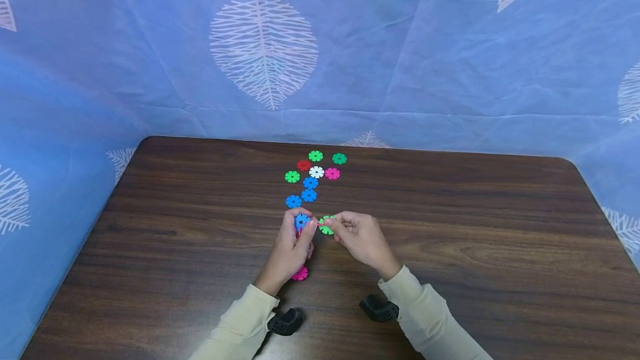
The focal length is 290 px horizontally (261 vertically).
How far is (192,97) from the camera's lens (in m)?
0.520

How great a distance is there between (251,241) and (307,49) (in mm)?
384

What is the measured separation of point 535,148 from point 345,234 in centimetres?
49.8

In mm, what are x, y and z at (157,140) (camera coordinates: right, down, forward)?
(-395, -105, 659)

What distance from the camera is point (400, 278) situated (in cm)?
40.5

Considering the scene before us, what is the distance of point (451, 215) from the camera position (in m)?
0.600

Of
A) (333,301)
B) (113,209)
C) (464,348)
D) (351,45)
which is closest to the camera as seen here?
(464,348)

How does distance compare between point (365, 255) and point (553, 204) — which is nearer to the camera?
point (365, 255)

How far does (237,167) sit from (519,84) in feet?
1.774

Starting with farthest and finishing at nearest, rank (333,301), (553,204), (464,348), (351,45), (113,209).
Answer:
(553,204), (113,209), (333,301), (351,45), (464,348)

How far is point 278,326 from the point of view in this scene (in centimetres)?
41.4

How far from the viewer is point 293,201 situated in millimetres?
595

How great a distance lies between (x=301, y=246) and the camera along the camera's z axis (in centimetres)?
43.6

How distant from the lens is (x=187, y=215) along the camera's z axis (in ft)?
1.843

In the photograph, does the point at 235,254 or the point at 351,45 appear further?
the point at 235,254

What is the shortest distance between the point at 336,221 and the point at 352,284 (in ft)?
0.461

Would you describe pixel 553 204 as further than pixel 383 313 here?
Yes

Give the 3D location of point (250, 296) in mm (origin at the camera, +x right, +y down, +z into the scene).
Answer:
(-98, 182, 407)

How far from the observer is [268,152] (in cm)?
66.4

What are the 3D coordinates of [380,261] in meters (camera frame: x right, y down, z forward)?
(0.083, 0.126, 0.417)

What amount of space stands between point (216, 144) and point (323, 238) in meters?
0.351

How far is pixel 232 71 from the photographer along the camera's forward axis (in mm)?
458

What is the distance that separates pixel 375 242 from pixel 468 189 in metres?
0.320
